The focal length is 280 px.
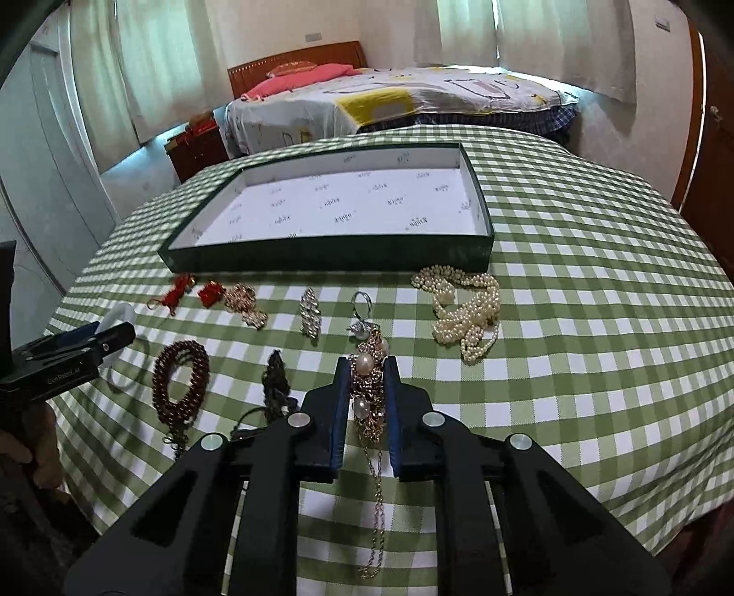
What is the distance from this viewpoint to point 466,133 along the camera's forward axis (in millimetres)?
498

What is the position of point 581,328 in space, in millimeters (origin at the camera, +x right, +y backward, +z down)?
(148, -154, 23)

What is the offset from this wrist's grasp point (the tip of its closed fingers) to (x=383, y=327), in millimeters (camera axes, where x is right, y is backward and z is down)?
(9, -54, -16)

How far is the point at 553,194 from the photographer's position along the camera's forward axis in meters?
0.275

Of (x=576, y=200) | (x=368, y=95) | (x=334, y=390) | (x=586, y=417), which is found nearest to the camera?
(x=334, y=390)

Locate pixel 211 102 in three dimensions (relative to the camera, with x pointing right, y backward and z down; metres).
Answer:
(-1.304, -1.686, -1.624)

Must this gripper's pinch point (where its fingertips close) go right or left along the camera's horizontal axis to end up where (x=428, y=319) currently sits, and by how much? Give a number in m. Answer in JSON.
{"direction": "right", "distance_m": 0.039}

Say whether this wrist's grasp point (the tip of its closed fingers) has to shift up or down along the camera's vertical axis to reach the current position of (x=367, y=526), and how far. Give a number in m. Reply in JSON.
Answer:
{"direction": "down", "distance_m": 0.072}

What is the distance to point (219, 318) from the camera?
0.693 ft

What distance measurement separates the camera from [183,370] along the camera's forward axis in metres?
0.179

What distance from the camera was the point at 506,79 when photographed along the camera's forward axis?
3.318 feet

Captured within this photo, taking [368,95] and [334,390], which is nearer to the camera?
[334,390]

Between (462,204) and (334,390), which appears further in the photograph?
(462,204)

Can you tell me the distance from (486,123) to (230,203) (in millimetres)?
878

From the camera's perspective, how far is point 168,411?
148 millimetres

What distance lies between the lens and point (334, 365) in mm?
169

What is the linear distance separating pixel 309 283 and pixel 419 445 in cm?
17.4

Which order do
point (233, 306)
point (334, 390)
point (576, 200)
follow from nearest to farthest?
point (334, 390), point (233, 306), point (576, 200)

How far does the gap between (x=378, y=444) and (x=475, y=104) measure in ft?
3.255

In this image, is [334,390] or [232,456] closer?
[232,456]

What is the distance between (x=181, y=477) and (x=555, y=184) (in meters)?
0.427

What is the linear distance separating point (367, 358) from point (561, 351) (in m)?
0.124

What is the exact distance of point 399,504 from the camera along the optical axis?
10.7cm

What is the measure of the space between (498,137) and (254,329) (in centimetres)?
57.9

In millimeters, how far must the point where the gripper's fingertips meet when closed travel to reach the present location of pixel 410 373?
38

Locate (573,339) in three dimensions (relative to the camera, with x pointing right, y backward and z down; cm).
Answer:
(13.7, -15.0, 2.9)

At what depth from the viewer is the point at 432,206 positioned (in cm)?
27.1
